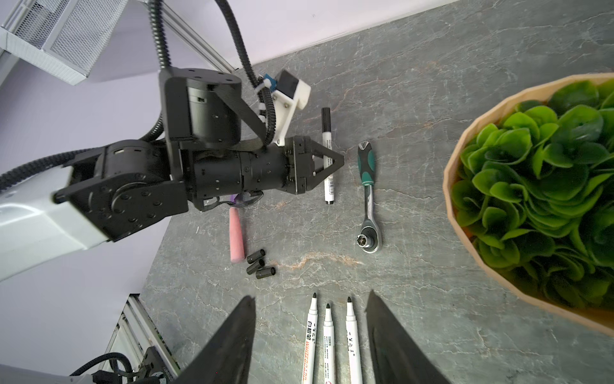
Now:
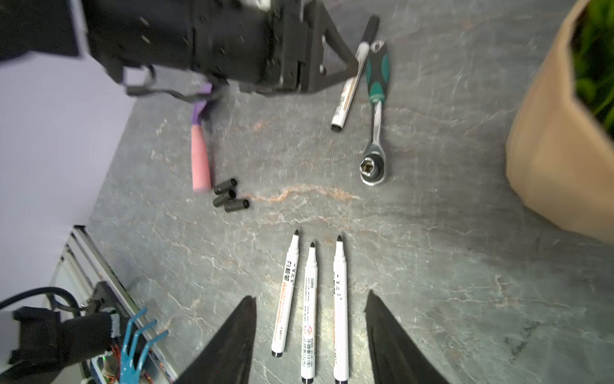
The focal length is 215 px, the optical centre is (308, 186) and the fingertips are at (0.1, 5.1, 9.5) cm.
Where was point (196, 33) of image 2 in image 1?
[243, 177]
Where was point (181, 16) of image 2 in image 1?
[236, 172]
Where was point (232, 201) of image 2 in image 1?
[262, 269]
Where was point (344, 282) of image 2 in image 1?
[356, 339]
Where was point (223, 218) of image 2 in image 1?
[254, 284]
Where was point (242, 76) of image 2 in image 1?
[271, 186]
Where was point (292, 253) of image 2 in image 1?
[312, 314]
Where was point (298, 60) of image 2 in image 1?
[304, 176]
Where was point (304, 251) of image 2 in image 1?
[322, 312]
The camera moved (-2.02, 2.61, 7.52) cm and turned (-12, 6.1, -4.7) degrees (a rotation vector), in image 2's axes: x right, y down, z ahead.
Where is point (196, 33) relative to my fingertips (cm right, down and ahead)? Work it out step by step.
In image 1: (243, 177)
Lens distortion: small, but non-square pixels can throw off triangulation
Depth ≈ 13.3 cm
Right of the camera ≈ -7.0 cm
Down from the camera ≈ -8.8 cm
Offset = (right, down, depth) - fingertips = (-7.0, -8.8, 13.3) - (0.1, 5.1, 9.5) = (-7.1, -13.9, 3.8) cm
Would the fingertips close on that exact spot? no
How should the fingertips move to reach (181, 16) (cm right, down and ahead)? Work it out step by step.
In image 1: (236, 172)
Lens distortion: small, but non-square pixels can throw off triangulation
Depth ≈ 12.6 cm
Right of the camera ≈ -7.5 cm
Down from the camera ≈ -9.3 cm
Offset = (right, down, depth) - fingertips = (-7.5, -9.3, 12.6) - (0.1, 5.1, 9.5) = (-7.6, -14.4, 3.1) cm
Would the fingertips close on that exact spot? no
